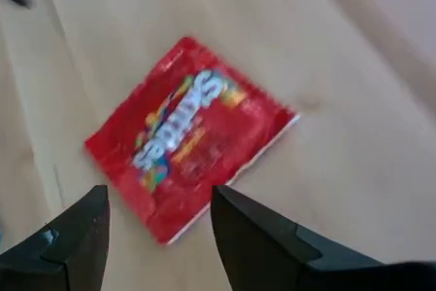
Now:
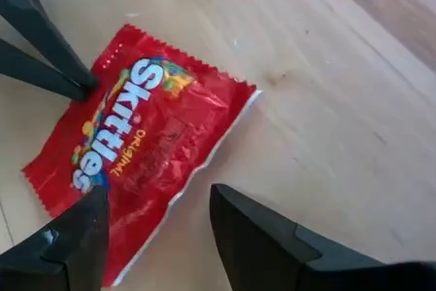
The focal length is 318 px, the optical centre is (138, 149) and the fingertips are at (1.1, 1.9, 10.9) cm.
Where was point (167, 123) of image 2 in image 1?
[223, 127]
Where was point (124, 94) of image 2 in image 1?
[188, 98]
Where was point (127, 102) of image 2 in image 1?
[190, 105]
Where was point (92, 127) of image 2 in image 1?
[156, 119]
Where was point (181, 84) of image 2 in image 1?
[236, 98]
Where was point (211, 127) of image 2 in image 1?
[257, 137]
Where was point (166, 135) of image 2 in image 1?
[221, 137]
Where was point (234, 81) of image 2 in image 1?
[279, 105]
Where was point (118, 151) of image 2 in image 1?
[179, 143]
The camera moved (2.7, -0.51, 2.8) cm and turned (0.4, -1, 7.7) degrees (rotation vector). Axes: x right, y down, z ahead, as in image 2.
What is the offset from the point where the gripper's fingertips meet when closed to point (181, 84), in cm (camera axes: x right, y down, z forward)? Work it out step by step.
Same point in image 1: (236, 98)
Lens distortion: small
Without the rotation = (236, 98) rotated by (-0.4, 1, -7.7) degrees = (234, 87)
Shift in x = 234 - 181 = 53 px
Pixels from centre = 234 - 138 = 96 px
Depth = (focal length * move right - pixels from centre * move ahead) / shift = (318 * 2.7 - 96 * 2.8) / 53 = (858.6 - 268.8) / 53 = 589.8 / 53 = 11.1 cm
Right of the camera = (x - centre x) * depth / focal length = (181 - 138) * 11.1 / 318 = 1.5 cm
Down from the camera = (y - centre y) * depth / focal length = (84 - 149) * 11.1 / 318 = -2.3 cm
From the fingertips = (right, down, depth) - fingertips = (1.5, -2.3, 11.1) - (1.1, 1.9, 10.9) = (0.4, -4.2, 0.2) cm
Would the fingertips close on that exact spot? no
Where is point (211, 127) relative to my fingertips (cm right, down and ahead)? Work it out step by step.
Same point in image 1: (257, 137)
Lens distortion: small
Without the rotation = (257, 137) rotated by (-0.4, 1, -7.7) degrees = (261, 123)
Shift in x = 261 - 211 = 50 px
Pixels from centre = 261 - 138 = 123 px
Depth = (focal length * move right - pixels from centre * move ahead) / shift = (318 * 2.7 - 123 * 2.8) / 50 = (858.6 - 344.4) / 50 = 514.2 / 50 = 10.3 cm
Right of the camera = (x - centre x) * depth / focal length = (211 - 138) * 10.3 / 318 = 2.4 cm
Down from the camera = (y - centre y) * depth / focal length = (127 - 149) * 10.3 / 318 = -0.7 cm
From the fingertips = (right, down, depth) - fingertips = (2.4, -0.7, 10.3) - (1.1, 1.9, 10.9) = (1.3, -2.6, -0.6) cm
Would the fingertips close on that exact spot? no
